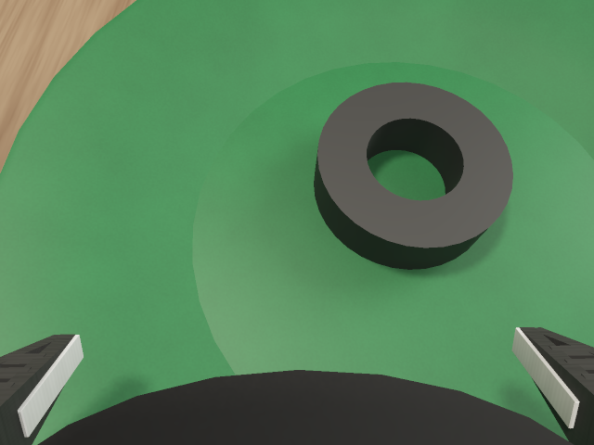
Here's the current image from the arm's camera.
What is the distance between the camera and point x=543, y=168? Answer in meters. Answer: The camera is 0.177 m from point x=543, y=168.
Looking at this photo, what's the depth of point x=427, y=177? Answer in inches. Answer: Roughly 6.8 in.
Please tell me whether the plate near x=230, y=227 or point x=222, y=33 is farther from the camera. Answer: It would be point x=222, y=33.
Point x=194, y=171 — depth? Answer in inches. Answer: That's 6.7 in.
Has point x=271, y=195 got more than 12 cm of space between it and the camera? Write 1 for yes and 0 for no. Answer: 1
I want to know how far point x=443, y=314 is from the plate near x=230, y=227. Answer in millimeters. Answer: Straight line: 76 mm.
